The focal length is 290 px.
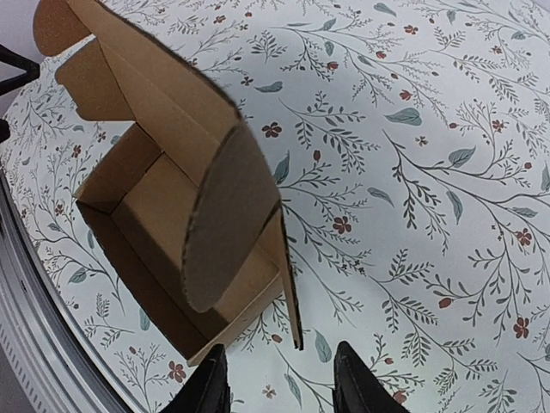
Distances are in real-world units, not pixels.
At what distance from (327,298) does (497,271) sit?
141 mm

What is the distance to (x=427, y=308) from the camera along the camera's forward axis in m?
0.190

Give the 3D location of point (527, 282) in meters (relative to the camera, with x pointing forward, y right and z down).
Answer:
(0.175, 0.207, 0.064)

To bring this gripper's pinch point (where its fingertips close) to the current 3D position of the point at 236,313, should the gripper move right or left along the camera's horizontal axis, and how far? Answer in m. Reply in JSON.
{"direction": "left", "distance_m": 0.032}

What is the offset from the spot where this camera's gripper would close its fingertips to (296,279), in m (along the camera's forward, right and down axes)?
(0.124, 0.014, 0.004)

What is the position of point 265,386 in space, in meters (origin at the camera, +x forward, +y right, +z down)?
(0.197, -0.009, 0.140)

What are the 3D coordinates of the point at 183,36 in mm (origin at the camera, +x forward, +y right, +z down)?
(328, -122, -220)

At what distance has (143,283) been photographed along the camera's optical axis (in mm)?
215

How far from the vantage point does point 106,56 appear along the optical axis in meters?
0.155

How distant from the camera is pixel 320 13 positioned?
29.3 cm

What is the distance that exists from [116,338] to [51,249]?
14.5 centimetres

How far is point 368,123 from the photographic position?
0.792 ft

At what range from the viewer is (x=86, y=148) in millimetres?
307

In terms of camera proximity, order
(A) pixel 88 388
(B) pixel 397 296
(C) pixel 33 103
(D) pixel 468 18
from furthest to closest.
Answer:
(C) pixel 33 103, (D) pixel 468 18, (A) pixel 88 388, (B) pixel 397 296

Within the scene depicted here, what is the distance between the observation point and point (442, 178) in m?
0.215

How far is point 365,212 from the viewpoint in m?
0.221

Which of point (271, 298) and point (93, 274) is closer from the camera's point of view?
point (271, 298)

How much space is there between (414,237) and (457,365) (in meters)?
0.109

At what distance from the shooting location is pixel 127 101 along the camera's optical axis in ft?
0.638

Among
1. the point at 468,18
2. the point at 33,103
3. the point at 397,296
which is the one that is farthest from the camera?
the point at 33,103

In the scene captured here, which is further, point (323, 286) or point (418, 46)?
point (418, 46)

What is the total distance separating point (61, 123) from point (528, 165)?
1.865 ft

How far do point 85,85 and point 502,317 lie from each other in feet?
1.202

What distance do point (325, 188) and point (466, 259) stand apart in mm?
128

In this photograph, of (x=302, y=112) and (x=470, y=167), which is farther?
(x=302, y=112)

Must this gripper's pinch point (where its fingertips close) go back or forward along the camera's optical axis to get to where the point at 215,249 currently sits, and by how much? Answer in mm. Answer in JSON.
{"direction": "back", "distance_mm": 29}

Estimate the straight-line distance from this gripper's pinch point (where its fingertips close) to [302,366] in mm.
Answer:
125
